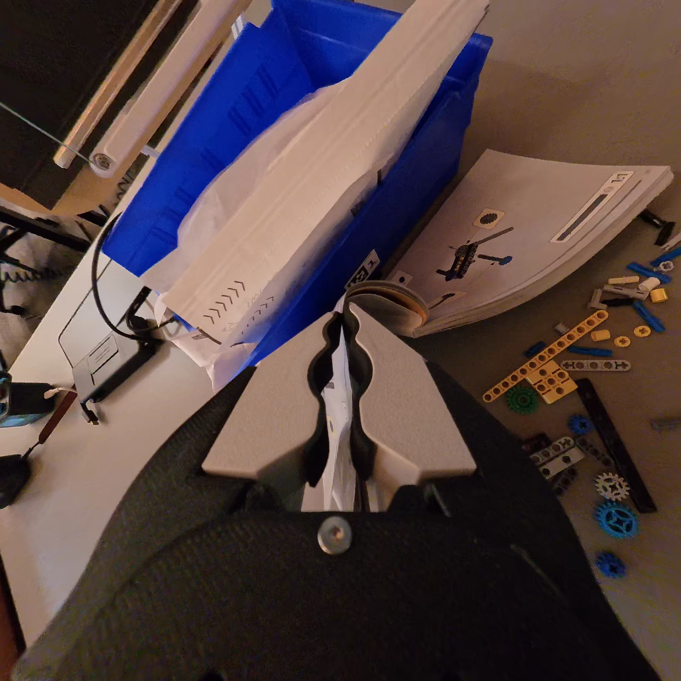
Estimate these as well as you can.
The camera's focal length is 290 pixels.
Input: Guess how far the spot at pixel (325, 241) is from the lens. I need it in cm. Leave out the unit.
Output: 18.2
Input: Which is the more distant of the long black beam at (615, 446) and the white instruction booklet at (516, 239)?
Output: white instruction booklet
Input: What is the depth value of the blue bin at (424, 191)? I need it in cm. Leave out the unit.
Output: 23.2
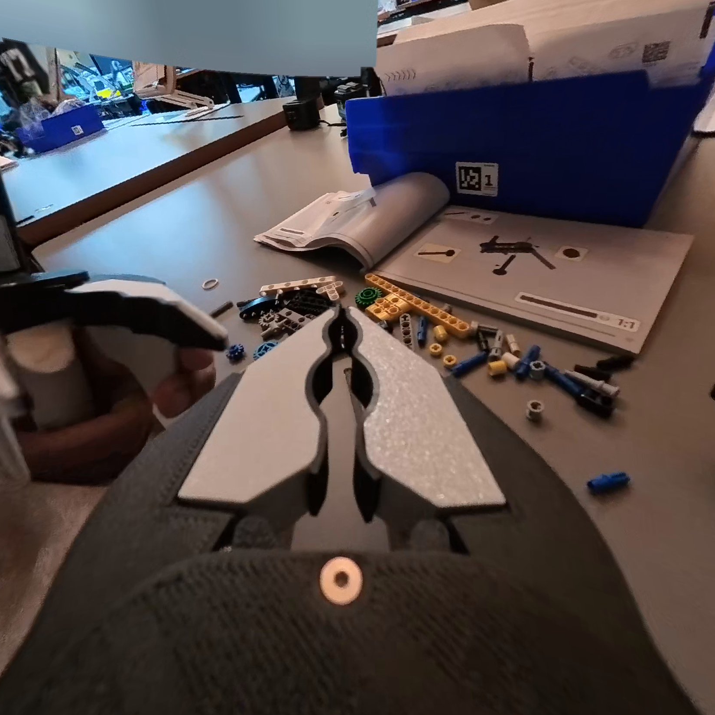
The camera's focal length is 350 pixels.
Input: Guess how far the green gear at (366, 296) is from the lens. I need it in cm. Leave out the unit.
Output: 26.9
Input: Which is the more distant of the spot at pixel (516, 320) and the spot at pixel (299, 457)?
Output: spot at pixel (516, 320)
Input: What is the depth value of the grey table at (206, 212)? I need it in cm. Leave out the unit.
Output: 50.2
